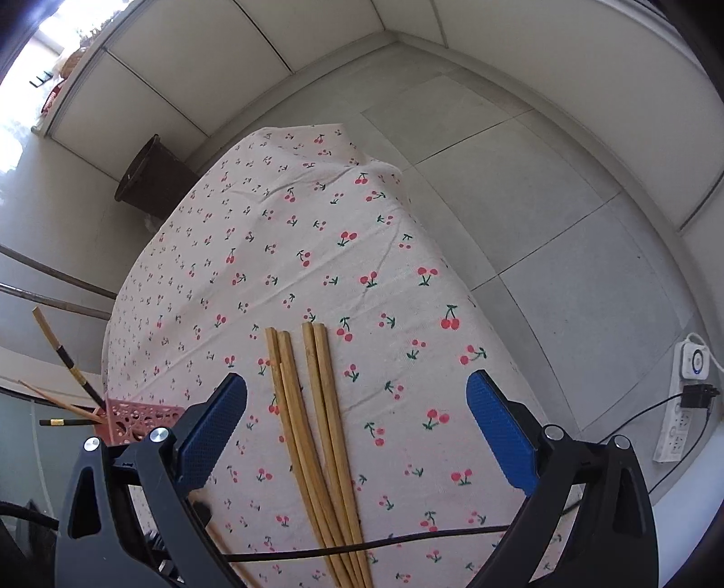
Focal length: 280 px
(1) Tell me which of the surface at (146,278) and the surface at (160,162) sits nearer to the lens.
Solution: the surface at (146,278)
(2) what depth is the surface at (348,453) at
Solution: roughly 0.17 meters
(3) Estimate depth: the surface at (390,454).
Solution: roughly 0.16 meters
